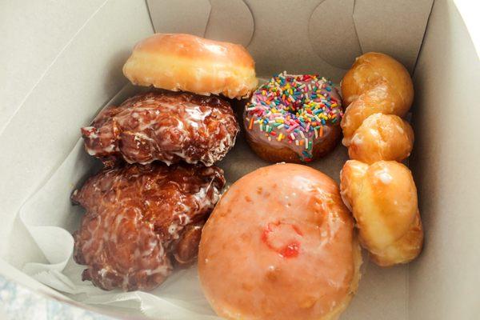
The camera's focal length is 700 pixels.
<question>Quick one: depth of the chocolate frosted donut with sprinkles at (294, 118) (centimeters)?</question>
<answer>~55.4 cm</answer>
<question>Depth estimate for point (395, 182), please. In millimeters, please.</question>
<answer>~463 mm</answer>
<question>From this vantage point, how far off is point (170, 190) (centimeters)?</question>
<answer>~51.6 cm</answer>
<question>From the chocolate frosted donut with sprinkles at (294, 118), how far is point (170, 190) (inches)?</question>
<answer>~4.5 in</answer>
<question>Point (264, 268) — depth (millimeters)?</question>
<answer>~459 mm</answer>
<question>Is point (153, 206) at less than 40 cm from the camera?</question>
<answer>nope</answer>
